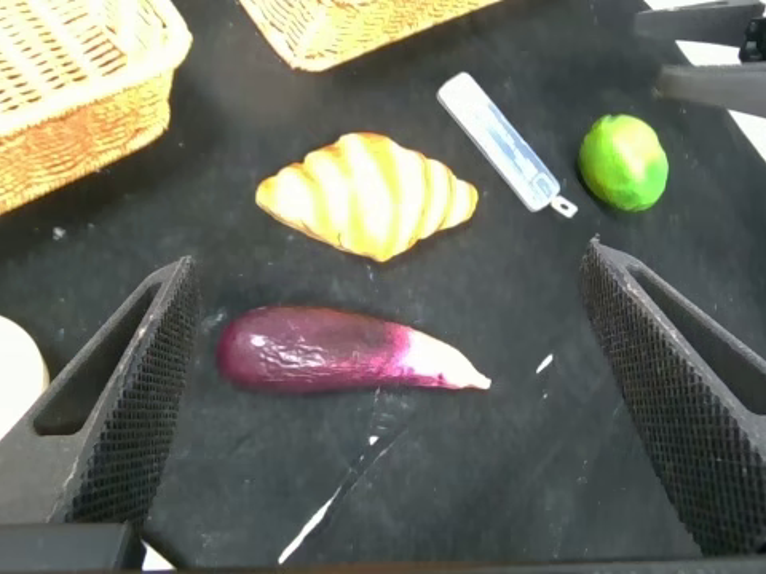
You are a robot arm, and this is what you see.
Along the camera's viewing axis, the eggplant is 25.7 cm out.
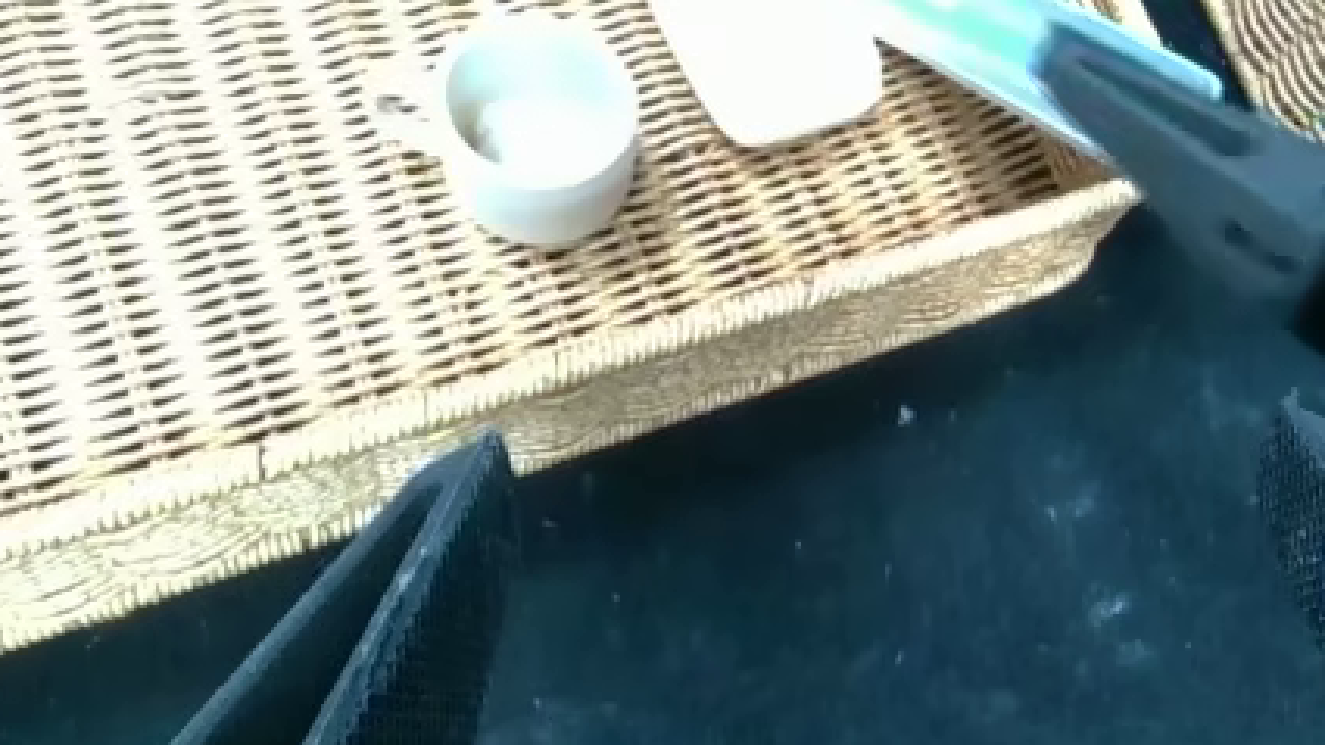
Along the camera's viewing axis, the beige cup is 29.3 cm out.
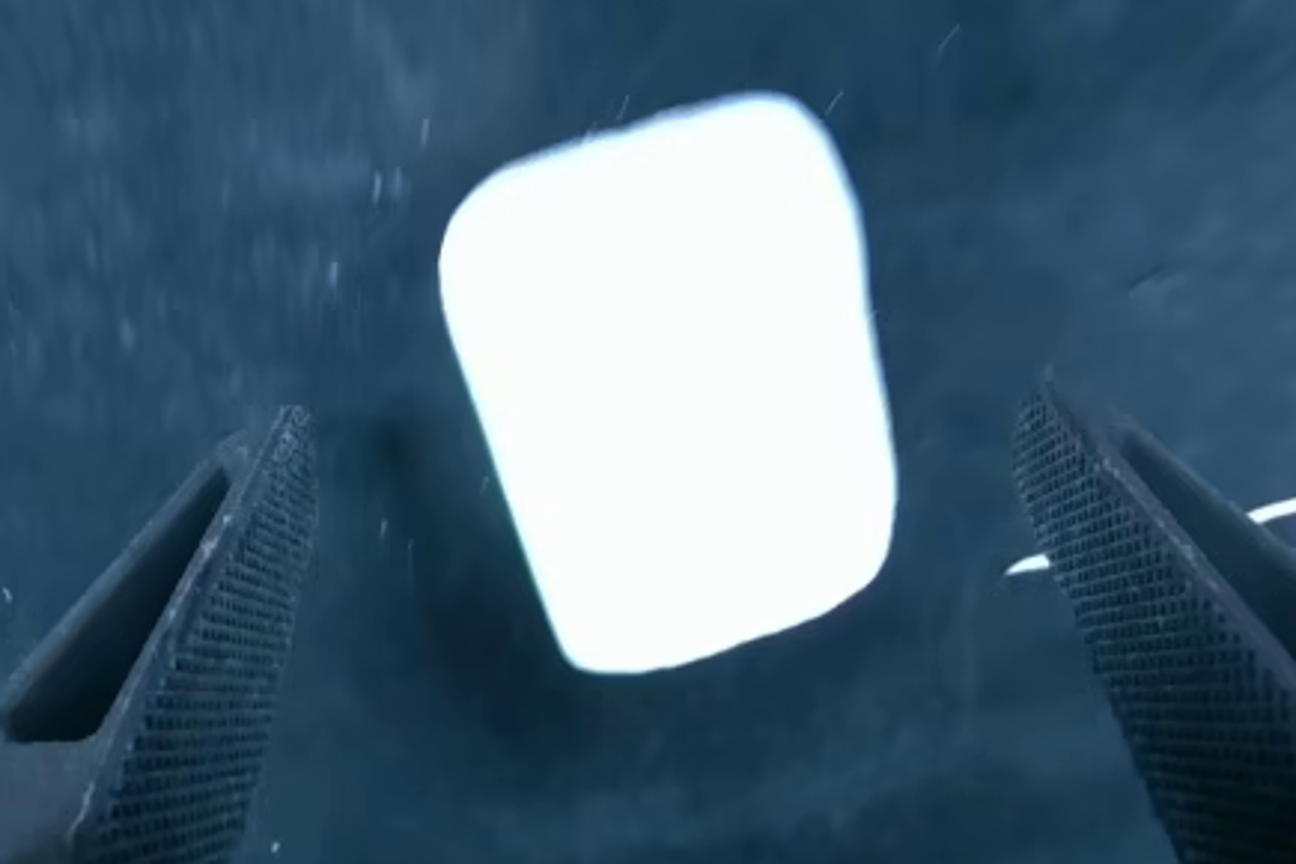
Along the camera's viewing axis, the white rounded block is 13.7 cm out.
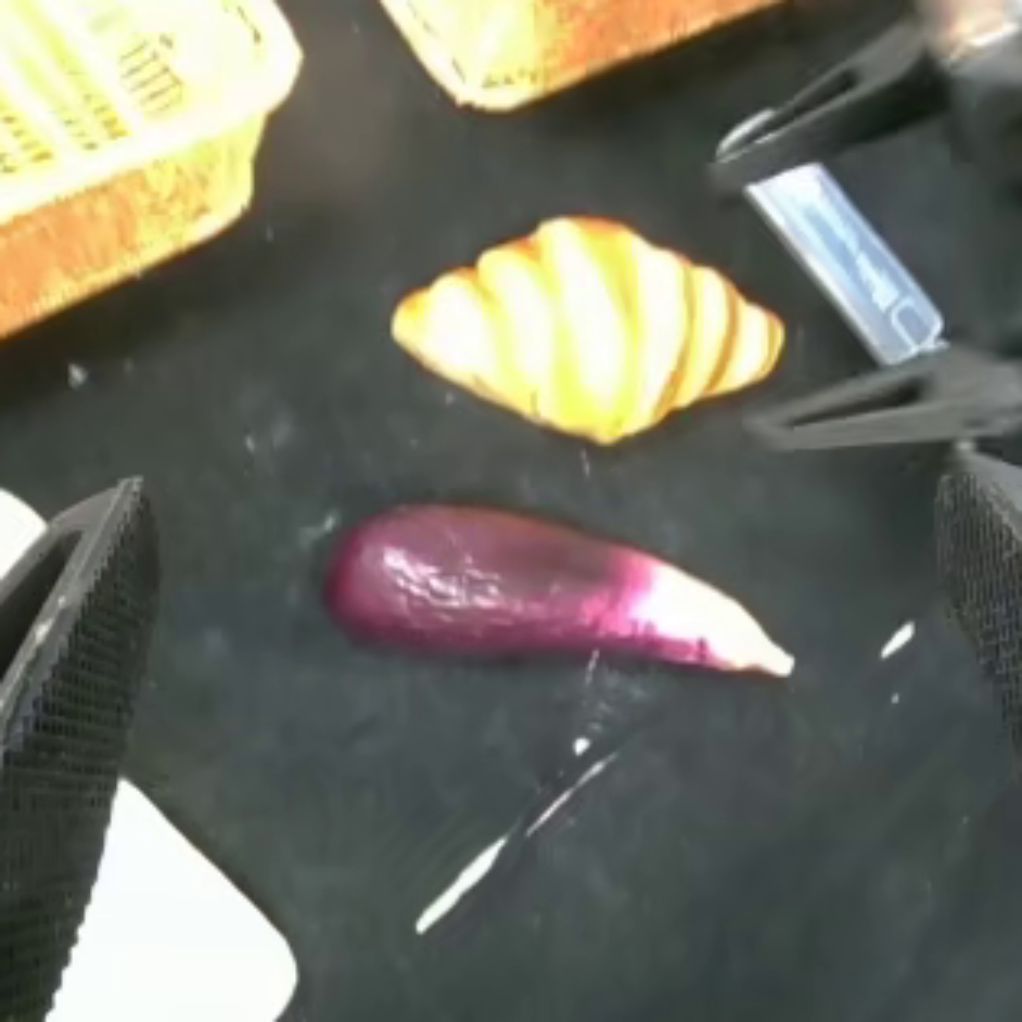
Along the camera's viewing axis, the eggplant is 31.5 cm out.
